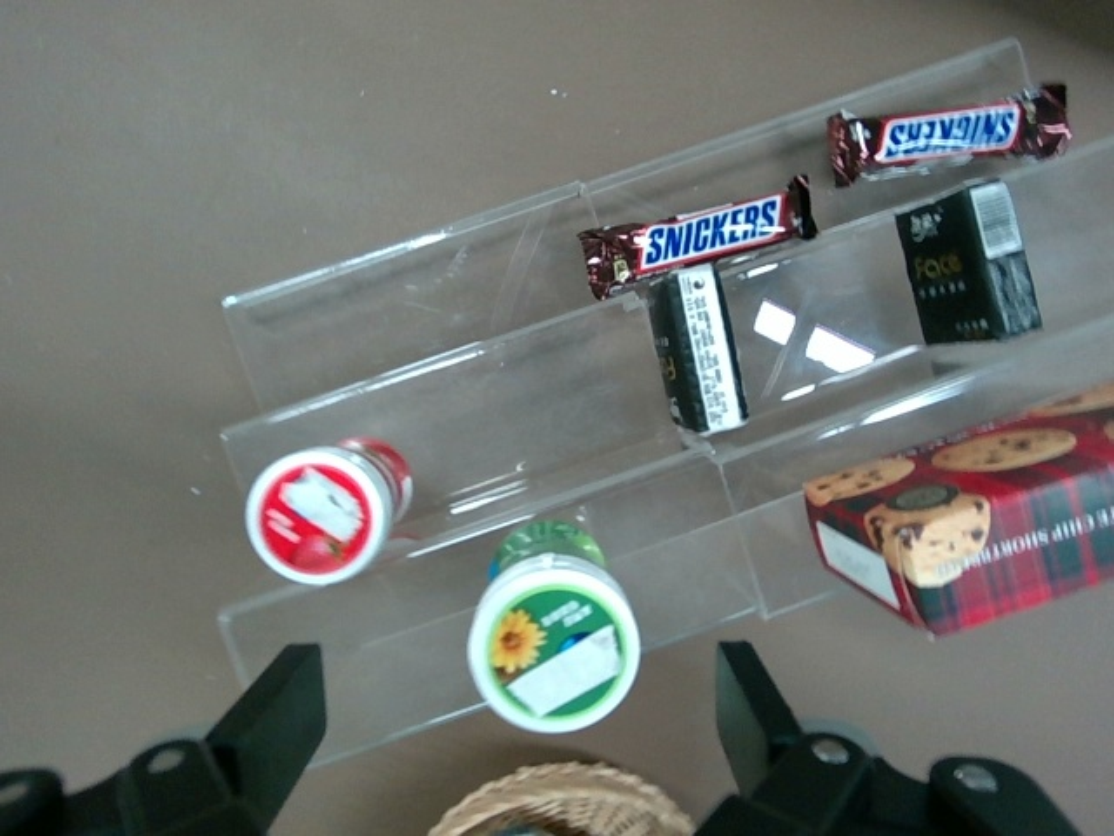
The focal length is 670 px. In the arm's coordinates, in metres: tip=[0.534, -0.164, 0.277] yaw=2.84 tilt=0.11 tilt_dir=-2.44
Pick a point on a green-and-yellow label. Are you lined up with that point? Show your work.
Green-and-yellow label: at (552, 636)
Where the gripper would land: (524, 580)
Error right in the picture ~ 0.009 m
Error up in the picture ~ -0.018 m
Picture right, in the arm's axes = (cos(yaw), sin(yaw)) = (cos(2.84), sin(2.84)) = (-0.955, 0.297)
Picture up, in the arm's axes = (-sin(yaw), cos(yaw)) = (-0.297, -0.955)
Move = error right * picture right + error up * picture up = 0.009 * (-0.955, 0.297) + (-0.018) * (-0.297, -0.955) = (-0.003, 0.020) m
New position = tip + move = (0.534, -0.164) + (-0.003, 0.020) = (0.531, -0.144) m
Length of the move = sqrt((-0.003)**2 + 0.020**2) = 0.02022 m
Lined up (within 0.02 m)? 0.02022 >= 0.02, so no
